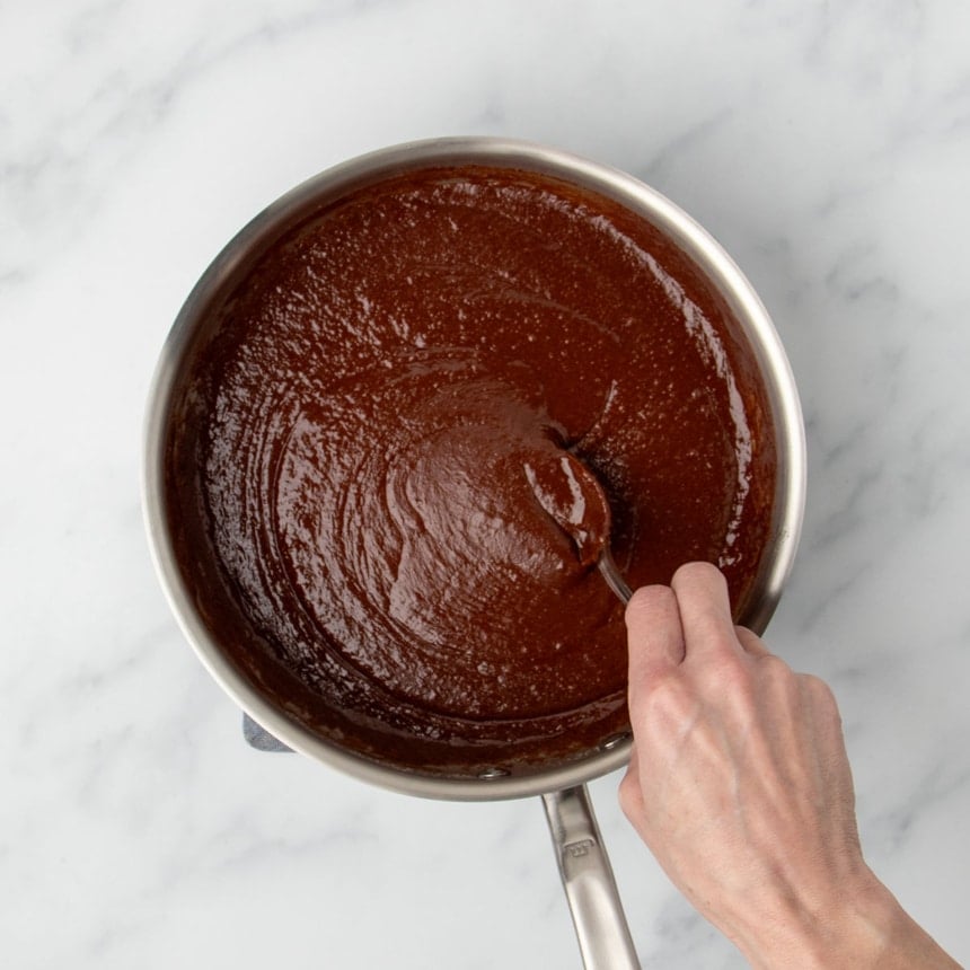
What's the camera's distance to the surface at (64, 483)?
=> about 423 millimetres
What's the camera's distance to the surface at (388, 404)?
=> about 380 millimetres
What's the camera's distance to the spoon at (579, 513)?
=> about 373 millimetres
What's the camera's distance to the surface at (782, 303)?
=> about 430 millimetres
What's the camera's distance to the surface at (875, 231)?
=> about 433 millimetres
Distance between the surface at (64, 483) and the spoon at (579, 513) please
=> about 148 millimetres
